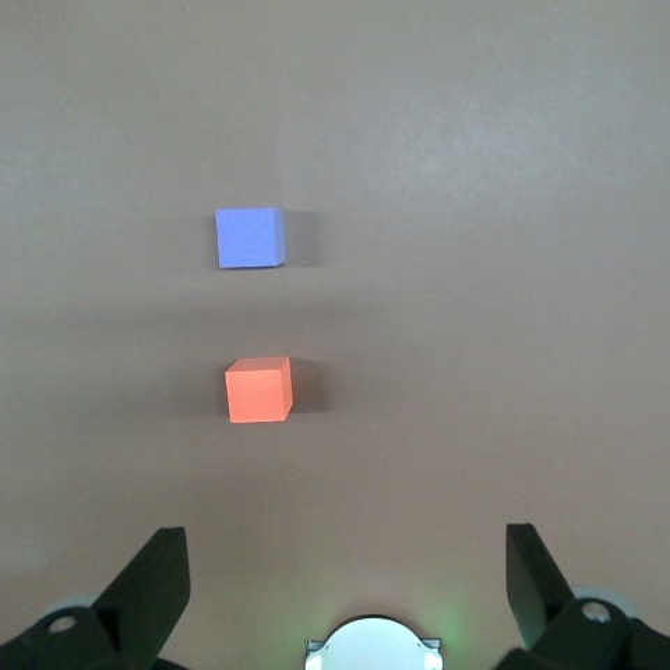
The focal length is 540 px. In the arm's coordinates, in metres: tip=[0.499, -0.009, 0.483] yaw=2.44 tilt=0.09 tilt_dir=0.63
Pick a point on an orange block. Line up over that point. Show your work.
Orange block: at (260, 383)
Going straight down, the gripper lands at: (378, 303)
Error right in the image ≈ -0.129 m
Error up in the image ≈ -0.078 m
Image right, in the arm's axes = (cos(yaw), sin(yaw)) = (cos(2.44), sin(2.44)) = (-0.764, 0.645)
Image up, in the arm's axes = (-sin(yaw), cos(yaw)) = (-0.645, -0.764)
Move = error right · image right + error up · image up = -0.129 · (-0.764, 0.645) + (-0.078) · (-0.645, -0.764) = (0.149, -0.024) m
New position = tip + move = (0.499, -0.009) + (0.149, -0.024) = (0.648, -0.033) m
Distance to move = √(0.149² + (-0.024)²) = 0.151 m
Lined up to begin with (within 0.02 m)? 0.151 ≥ 0.02, so no
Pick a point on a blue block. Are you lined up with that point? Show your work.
Blue block: at (250, 233)
Going straight down, the gripper lands at: (378, 303)
Error right in the image ≈ -0.130 m
Error up in the image ≈ 0.084 m
Image right, in the arm's axes = (cos(yaw), sin(yaw)) = (cos(2.44), sin(2.44)) = (-0.764, 0.645)
Image up, in the arm's axes = (-sin(yaw), cos(yaw)) = (-0.645, -0.764)
Move = error right · image right + error up · image up = -0.130 · (-0.764, 0.645) + 0.084 · (-0.645, -0.764) = (0.045, -0.148) m
New position = tip + move = (0.499, -0.009) + (0.045, -0.148) = (0.544, -0.157) m
Distance to move = √(0.045² + (-0.148)²) = 0.155 m
Lined up (within 0.02 m)? 0.155 ≥ 0.02, so no
